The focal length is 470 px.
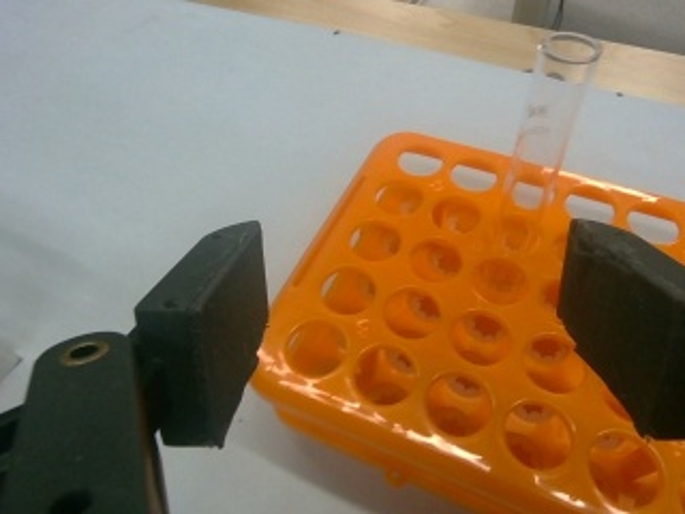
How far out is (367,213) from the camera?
17.1cm

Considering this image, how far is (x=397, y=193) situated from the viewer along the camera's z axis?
0.586ft

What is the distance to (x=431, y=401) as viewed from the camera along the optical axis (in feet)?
0.425

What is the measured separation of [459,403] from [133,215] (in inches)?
7.64

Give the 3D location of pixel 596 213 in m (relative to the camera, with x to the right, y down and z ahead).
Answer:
(0.099, -0.017, 0.174)

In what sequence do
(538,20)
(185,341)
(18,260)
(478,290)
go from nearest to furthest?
(185,341) < (478,290) < (18,260) < (538,20)

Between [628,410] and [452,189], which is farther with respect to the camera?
[452,189]

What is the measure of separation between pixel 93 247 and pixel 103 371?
0.632 ft

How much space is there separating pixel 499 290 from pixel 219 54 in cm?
27.9

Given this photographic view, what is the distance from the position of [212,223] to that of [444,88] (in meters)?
0.168

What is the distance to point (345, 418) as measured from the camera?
131 mm

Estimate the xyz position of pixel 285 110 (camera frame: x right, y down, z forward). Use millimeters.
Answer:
(-34, -91, 292)

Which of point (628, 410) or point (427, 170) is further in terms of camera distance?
point (427, 170)

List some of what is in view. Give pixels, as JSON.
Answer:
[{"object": "single glass tube", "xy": [553, 110]}]

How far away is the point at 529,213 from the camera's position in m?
0.165

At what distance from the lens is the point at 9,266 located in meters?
0.233

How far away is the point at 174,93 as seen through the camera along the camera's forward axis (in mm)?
311

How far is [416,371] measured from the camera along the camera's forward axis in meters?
0.134
